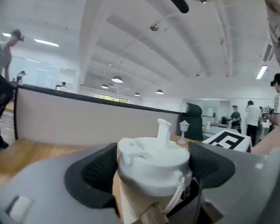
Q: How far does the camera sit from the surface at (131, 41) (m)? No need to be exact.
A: approximately 3.14m
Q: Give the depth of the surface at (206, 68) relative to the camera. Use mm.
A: approximately 3750mm
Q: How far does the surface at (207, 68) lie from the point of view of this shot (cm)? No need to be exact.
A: approximately 378cm
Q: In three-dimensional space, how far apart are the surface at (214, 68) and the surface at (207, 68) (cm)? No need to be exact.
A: approximately 46cm
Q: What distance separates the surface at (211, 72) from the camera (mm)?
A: approximately 4009mm
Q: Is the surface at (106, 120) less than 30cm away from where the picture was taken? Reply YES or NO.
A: NO
